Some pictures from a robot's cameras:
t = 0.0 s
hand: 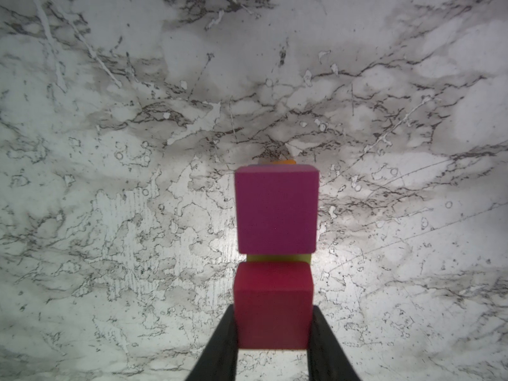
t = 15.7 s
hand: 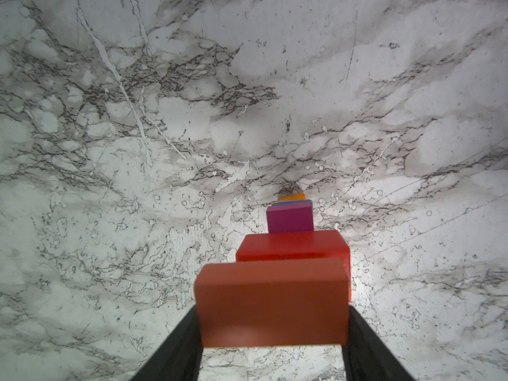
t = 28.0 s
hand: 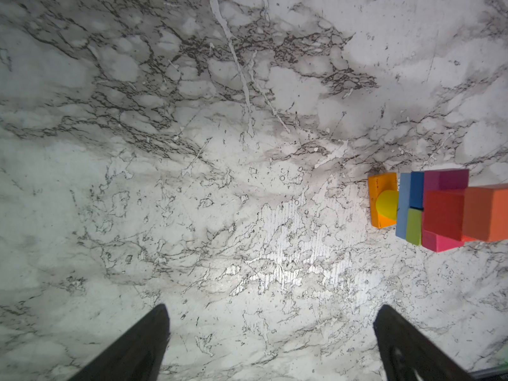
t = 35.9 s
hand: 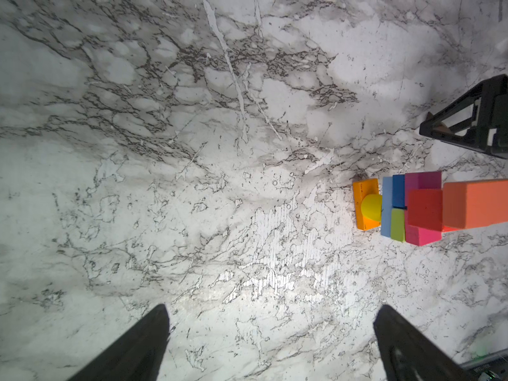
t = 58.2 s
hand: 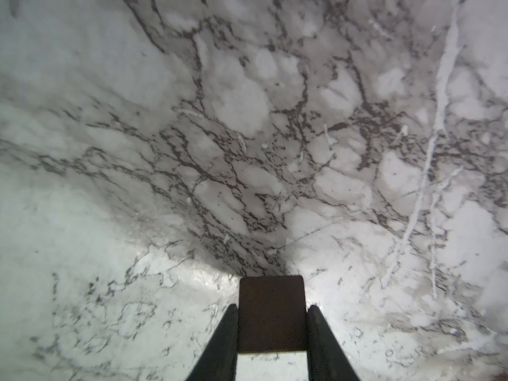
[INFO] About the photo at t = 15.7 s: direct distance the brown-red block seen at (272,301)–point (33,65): 33.5 centimetres.
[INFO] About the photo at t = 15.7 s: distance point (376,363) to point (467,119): 23.4 centimetres.
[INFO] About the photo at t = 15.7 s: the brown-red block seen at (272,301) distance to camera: 8.1 centimetres.
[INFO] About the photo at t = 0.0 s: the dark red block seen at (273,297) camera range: 7.7 centimetres.
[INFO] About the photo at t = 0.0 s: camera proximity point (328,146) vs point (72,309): Point (328,146).
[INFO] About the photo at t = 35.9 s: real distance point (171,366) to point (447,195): 28.9 centimetres.
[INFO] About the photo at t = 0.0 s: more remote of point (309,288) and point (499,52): Point (499,52).
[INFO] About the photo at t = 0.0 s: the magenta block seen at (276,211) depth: 7.6 centimetres.
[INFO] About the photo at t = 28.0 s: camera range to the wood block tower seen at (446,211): 13.8 centimetres.
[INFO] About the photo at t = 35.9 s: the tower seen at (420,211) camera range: 16.3 centimetres.
